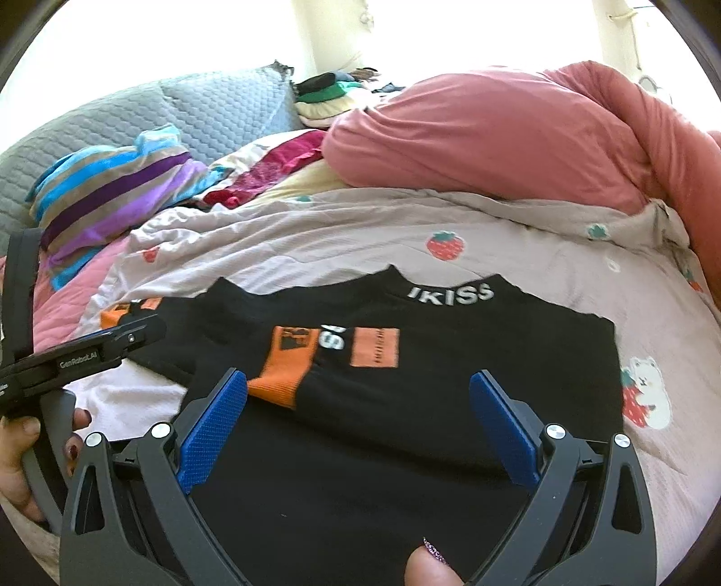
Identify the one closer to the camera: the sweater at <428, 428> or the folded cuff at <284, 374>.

sweater

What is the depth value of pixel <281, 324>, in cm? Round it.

29

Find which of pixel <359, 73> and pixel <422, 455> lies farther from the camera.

pixel <359, 73>

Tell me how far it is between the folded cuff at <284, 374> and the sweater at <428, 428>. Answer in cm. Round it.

13

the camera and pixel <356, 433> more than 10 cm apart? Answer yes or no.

Yes

